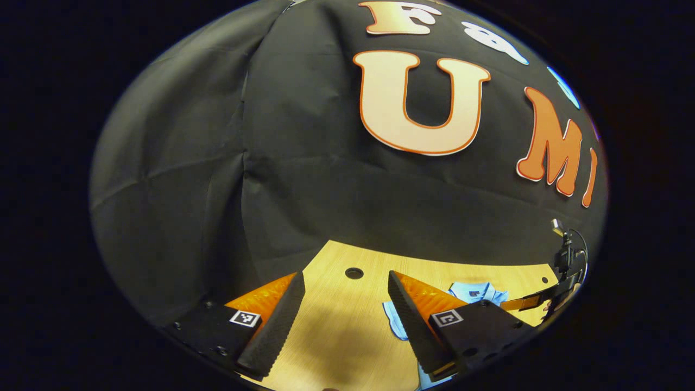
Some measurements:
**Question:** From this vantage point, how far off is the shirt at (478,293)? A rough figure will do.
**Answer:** It's roughly 13 in from the lens.

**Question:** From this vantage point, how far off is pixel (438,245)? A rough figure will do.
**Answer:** It's roughly 20 in from the lens.

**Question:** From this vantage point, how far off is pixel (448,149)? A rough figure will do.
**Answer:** It's roughly 13 in from the lens.

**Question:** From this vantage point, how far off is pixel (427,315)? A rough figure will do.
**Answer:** It's roughly 3 in from the lens.

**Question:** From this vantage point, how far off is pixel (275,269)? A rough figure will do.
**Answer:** It's roughly 21 in from the lens.

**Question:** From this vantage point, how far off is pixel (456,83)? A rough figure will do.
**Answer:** It's roughly 10 in from the lens.

